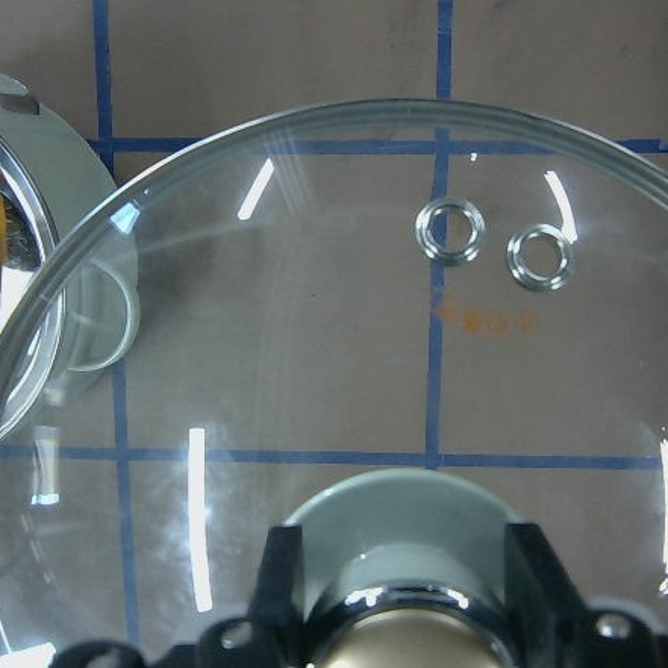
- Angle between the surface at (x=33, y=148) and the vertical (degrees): 4
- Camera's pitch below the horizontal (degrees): 76
